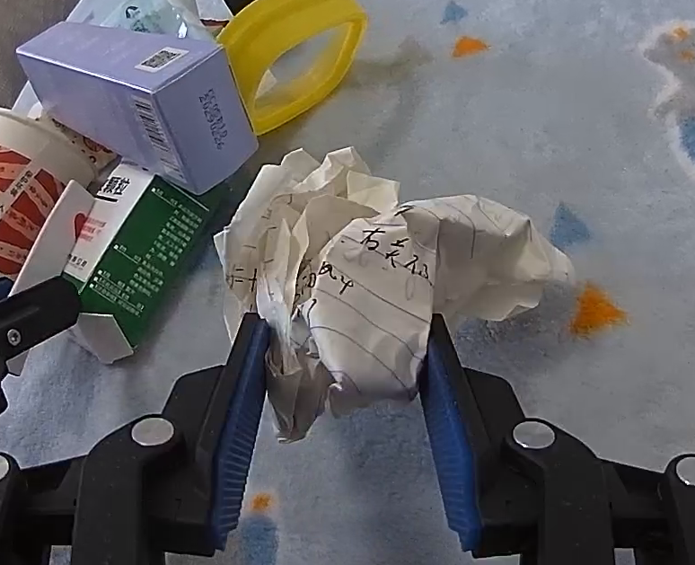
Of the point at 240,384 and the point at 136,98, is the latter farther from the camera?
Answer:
Yes
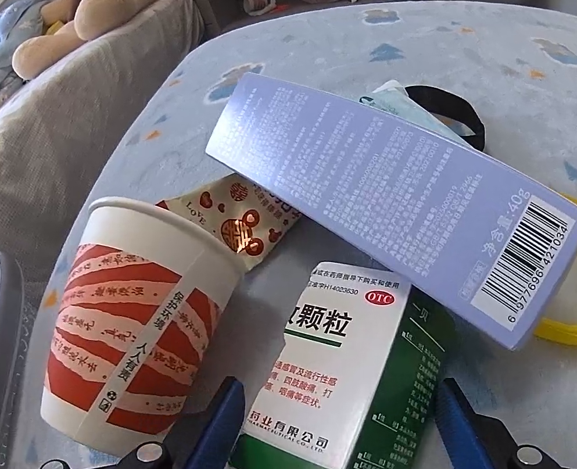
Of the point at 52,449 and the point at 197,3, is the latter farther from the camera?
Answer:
Yes
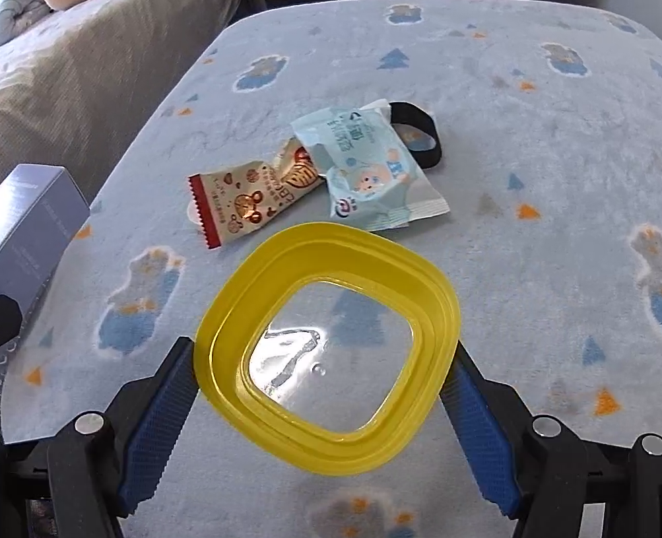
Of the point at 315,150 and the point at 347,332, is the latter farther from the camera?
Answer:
No
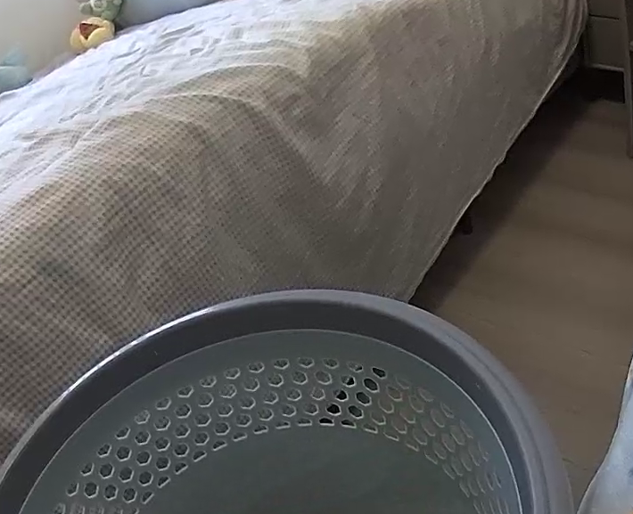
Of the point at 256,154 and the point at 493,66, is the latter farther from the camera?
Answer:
Yes
